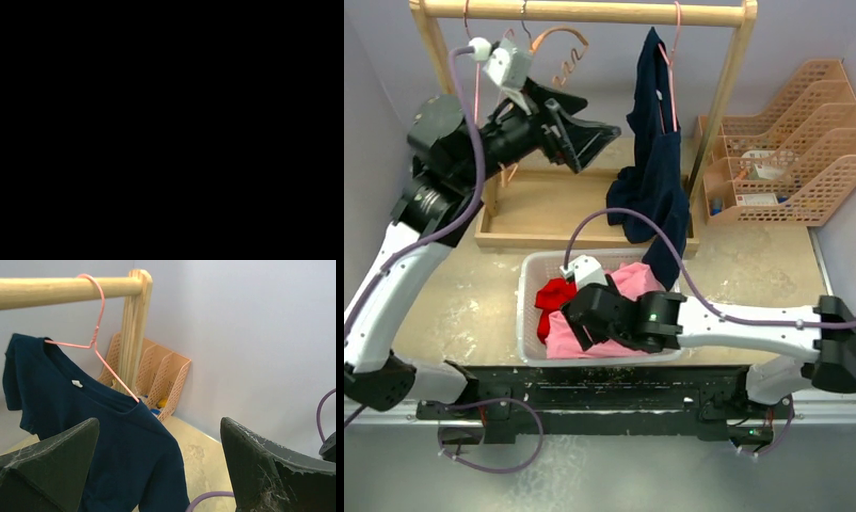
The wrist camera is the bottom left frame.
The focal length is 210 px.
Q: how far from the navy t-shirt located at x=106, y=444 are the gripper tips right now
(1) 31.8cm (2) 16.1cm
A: 1
